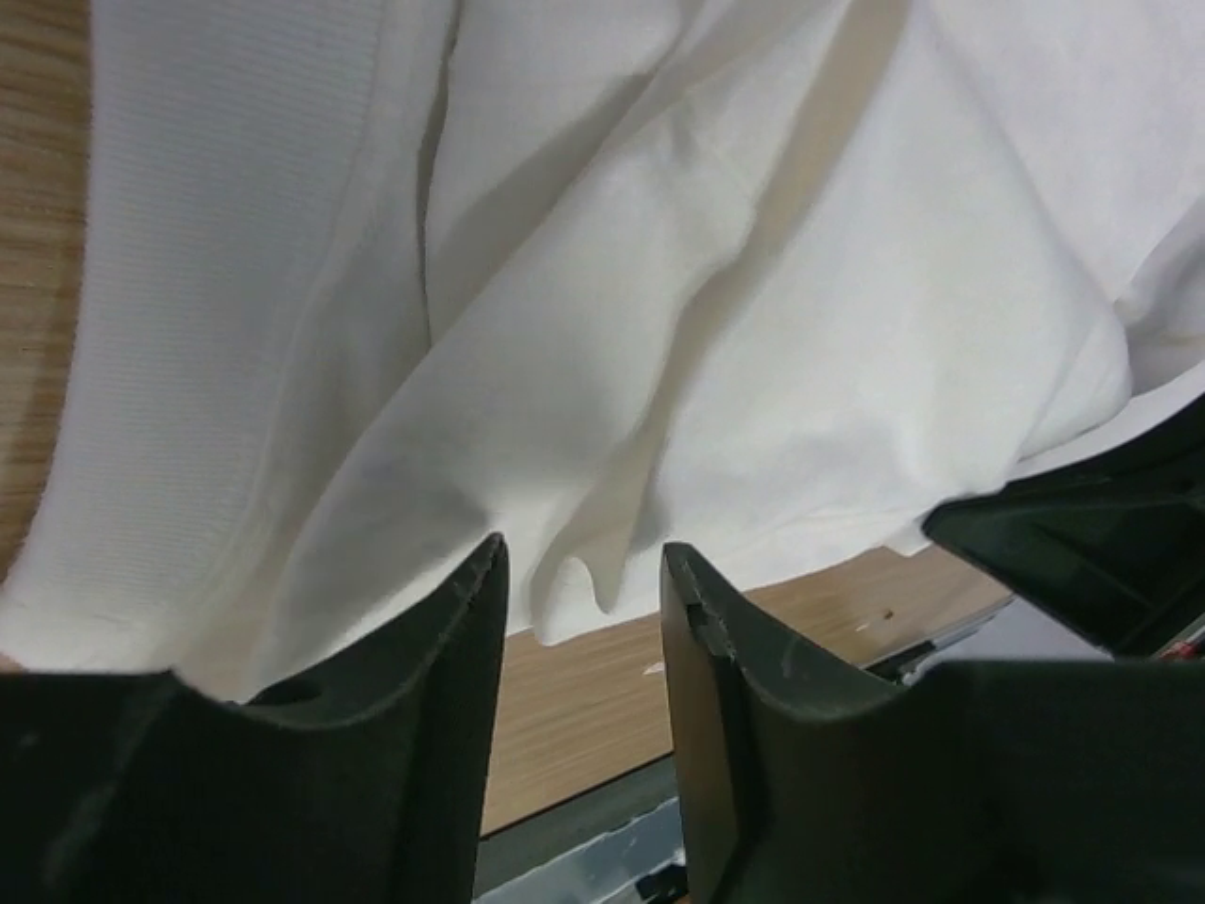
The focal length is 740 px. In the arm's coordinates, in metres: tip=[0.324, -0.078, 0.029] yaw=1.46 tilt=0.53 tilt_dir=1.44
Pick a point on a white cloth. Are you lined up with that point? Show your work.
White cloth: at (739, 277)
Where the gripper would land: (564, 513)
Offset right in the image: about 0.034 m
Offset up in the image: about 0.049 m
Image right, in the arm's axes = (cos(yaw), sin(yaw)) = (cos(1.46), sin(1.46)) = (0.111, 0.994)
Image up, in the arm's axes = (-sin(yaw), cos(yaw)) = (-0.994, 0.111)
Move = offset right * image right + offset up * image up = 0.034 * (0.111, 0.994) + 0.049 * (-0.994, 0.111) = (-0.045, 0.039) m
Target = tip + move = (0.324, -0.078) + (-0.045, 0.039) = (0.279, -0.039) m
Distance to move = sqrt((-0.045)^2 + 0.039^2) = 0.060 m
Lined up (within 0.02 m)? 0.060 >= 0.02, so no
